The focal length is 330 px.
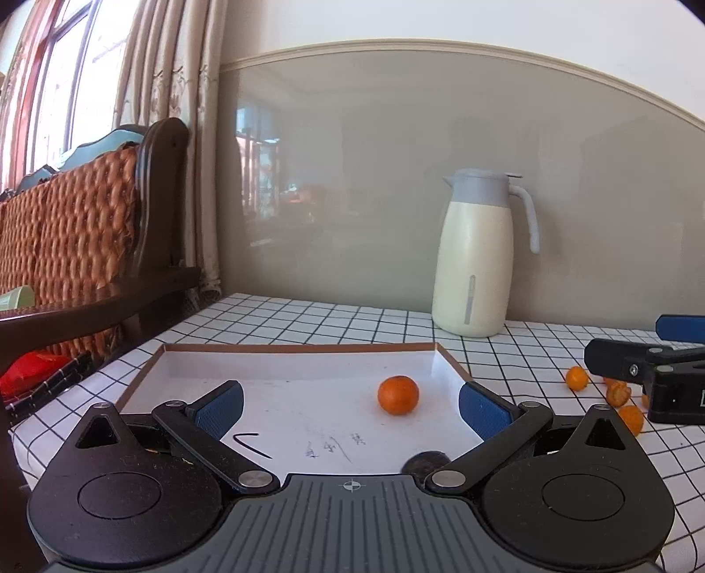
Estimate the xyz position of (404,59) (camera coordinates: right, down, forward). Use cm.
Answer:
(10.8, -50.4, 53.5)

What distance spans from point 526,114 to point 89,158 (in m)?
1.057

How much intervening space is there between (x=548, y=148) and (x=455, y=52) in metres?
0.275

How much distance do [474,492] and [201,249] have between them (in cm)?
75.3

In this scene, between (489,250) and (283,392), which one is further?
(489,250)

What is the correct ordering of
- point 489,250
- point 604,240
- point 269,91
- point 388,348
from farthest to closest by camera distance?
1. point 269,91
2. point 604,240
3. point 489,250
4. point 388,348

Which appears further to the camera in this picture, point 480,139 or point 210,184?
point 210,184

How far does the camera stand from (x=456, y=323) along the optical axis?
1.719 ft

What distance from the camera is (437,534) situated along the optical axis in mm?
45

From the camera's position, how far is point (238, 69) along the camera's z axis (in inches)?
23.72

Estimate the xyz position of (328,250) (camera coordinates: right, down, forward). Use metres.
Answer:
(-0.048, -0.113, 0.684)

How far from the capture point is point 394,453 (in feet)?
0.884

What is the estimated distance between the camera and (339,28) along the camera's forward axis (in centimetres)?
55.0

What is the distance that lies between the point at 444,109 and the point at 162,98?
643 mm

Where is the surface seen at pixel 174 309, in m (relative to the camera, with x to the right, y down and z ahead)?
(-0.382, 0.010, 0.638)

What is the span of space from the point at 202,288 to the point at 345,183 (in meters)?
0.403

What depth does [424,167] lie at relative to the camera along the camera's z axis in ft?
1.957

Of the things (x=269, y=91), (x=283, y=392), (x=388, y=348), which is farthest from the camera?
(x=269, y=91)

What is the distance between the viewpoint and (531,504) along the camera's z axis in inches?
1.88

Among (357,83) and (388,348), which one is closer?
(388,348)

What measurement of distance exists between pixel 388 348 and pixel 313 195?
41.0 cm

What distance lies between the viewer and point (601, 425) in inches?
2.83

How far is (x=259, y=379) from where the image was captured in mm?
370
